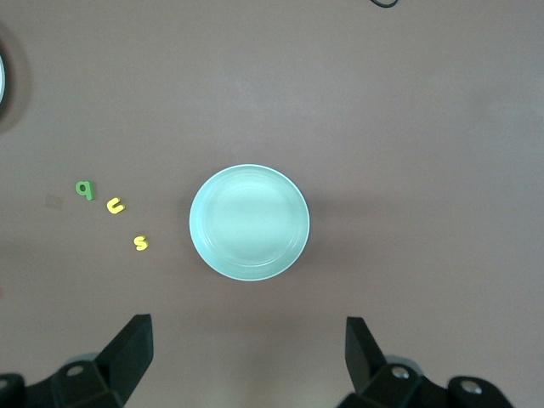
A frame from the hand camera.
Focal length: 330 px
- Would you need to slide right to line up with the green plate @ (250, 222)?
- no
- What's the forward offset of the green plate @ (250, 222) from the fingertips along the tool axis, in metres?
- 0.403 metres
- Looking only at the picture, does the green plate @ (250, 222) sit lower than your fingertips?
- no
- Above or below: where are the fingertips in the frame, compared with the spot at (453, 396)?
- above
